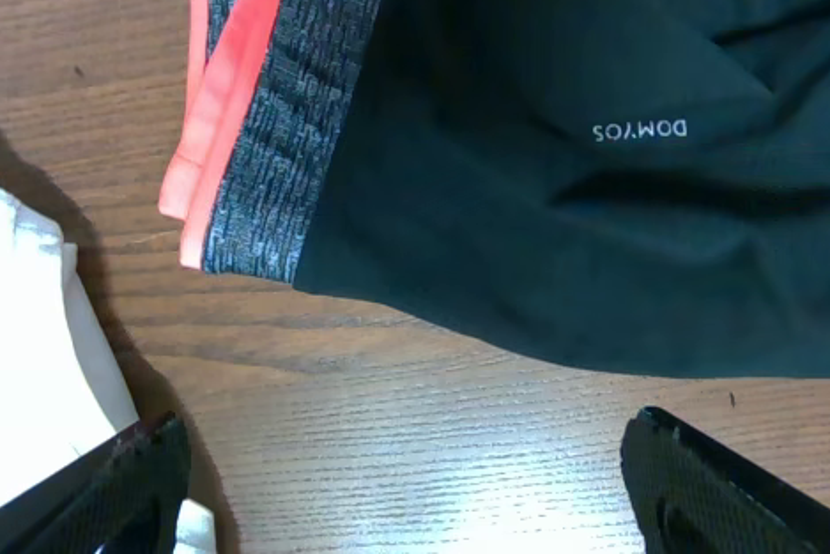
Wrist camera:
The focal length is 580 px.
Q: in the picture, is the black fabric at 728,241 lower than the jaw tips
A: No.
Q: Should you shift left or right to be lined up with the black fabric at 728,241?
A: Right.
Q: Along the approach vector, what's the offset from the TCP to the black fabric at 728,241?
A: 13.6 cm.
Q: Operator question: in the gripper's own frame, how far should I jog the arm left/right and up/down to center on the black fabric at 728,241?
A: 13.0 cm right, 3.2 cm down.
